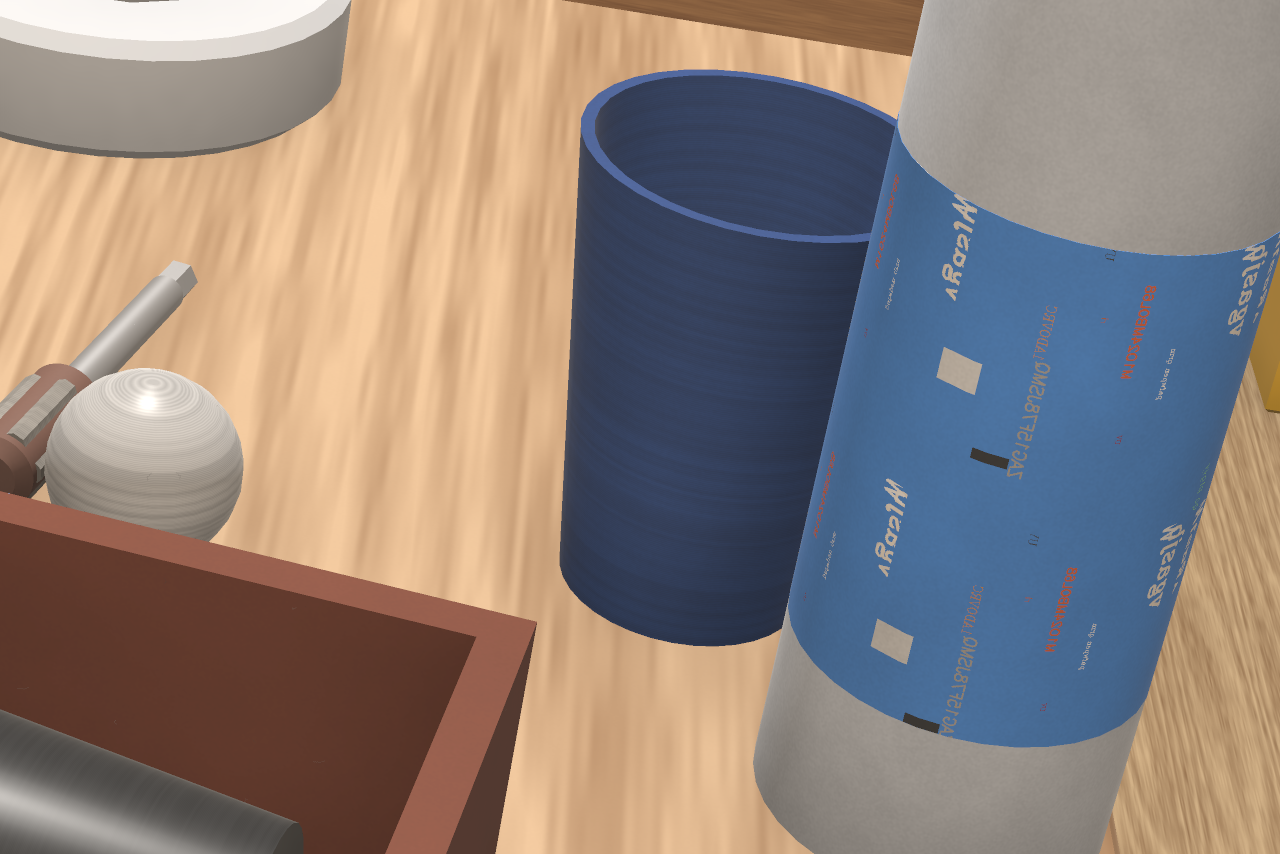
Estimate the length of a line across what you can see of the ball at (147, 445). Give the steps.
True span ≈ 4.1 cm
Endpoints: (54, 423), (242, 469)
Apparent span = √((242 - 54)² + (469 - 423)²) = 194 px
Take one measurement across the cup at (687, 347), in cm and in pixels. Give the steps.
True span ≈ 12.6 cm
Endpoints: (624, 627), (749, 73)
Apparent span = √((749 - 624)² + (627 - 73)²) = 568 px
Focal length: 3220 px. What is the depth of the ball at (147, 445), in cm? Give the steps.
Depth = focal length × true span / apparent span = 3220 × 4.1 / 194 = 68.1 cm
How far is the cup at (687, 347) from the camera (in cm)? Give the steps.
Depth = focal length × true span / apparent span = 3220 × 12.6 / 568 = 71.4 cm
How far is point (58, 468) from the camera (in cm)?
68.7
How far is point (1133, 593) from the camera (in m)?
0.62
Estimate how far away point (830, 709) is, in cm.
64.3
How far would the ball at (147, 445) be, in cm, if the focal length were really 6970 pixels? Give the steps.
Depth = focal length × true span / apparent span = 6970 × 4.1 / 194 = 147.3 cm
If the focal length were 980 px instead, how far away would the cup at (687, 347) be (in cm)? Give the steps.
Depth = focal length × true span / apparent span = 980 × 12.6 / 568 = 21.7 cm
